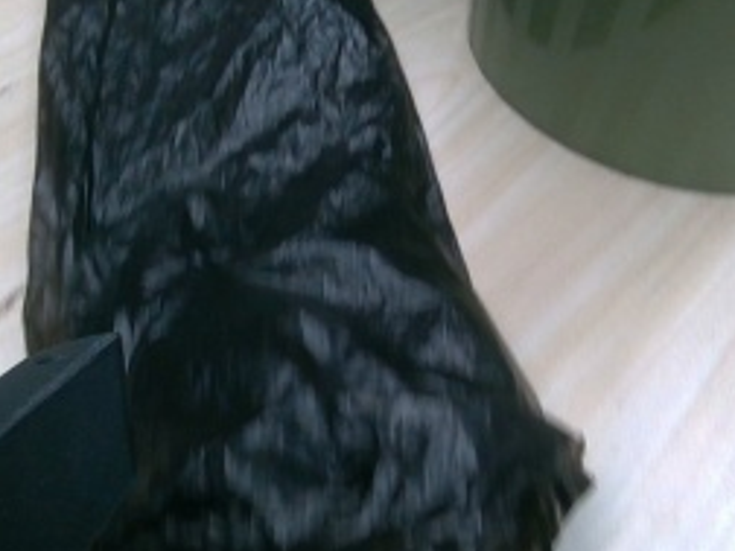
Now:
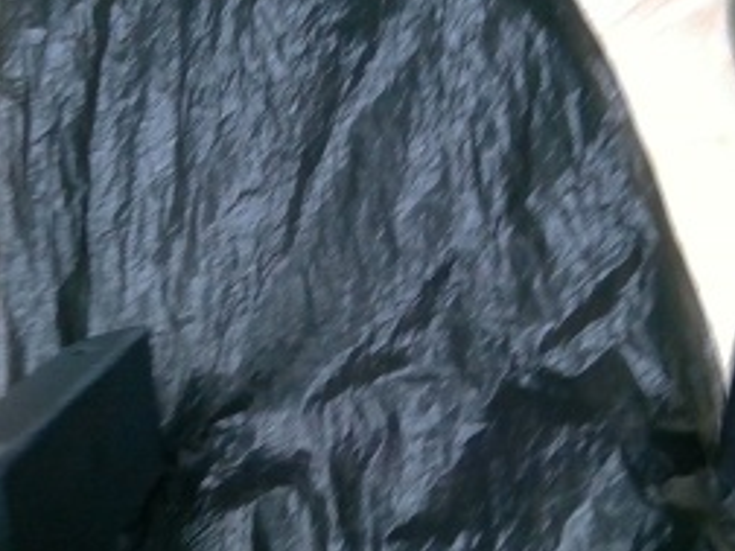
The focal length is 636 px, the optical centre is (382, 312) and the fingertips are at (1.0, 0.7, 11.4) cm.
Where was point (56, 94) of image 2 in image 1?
[87, 34]
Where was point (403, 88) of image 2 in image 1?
[273, 39]
